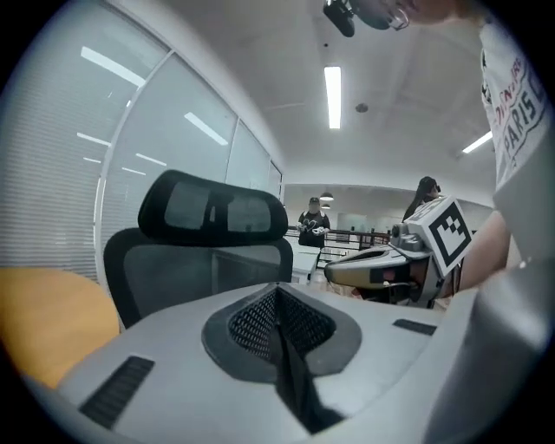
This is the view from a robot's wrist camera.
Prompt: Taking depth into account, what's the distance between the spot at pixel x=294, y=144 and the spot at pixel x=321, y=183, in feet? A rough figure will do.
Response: roughly 4ft

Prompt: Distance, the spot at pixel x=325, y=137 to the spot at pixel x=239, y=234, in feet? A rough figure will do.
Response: roughly 12ft

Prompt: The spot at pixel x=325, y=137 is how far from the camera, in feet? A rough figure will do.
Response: roughly 9ft

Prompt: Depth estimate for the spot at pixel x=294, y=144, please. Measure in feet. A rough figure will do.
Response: roughly 10ft

